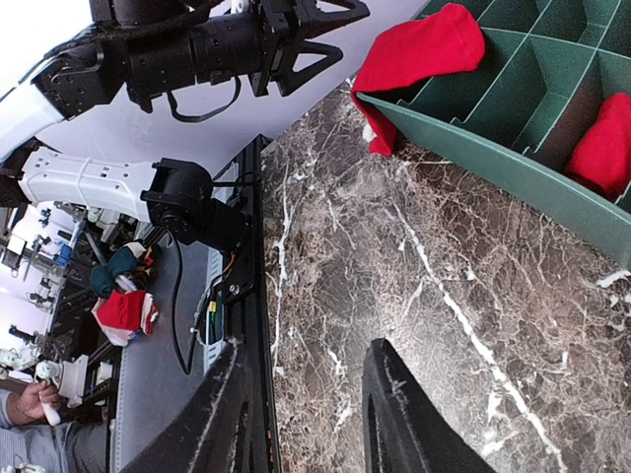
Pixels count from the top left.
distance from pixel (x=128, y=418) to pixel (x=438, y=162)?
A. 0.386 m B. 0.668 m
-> B
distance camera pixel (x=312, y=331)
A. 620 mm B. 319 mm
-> B
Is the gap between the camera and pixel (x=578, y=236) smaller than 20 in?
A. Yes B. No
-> A
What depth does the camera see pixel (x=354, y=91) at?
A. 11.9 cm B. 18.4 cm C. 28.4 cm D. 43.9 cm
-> C
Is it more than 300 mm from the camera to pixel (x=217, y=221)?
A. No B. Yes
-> B
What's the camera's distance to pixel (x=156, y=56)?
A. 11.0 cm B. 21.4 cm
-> B
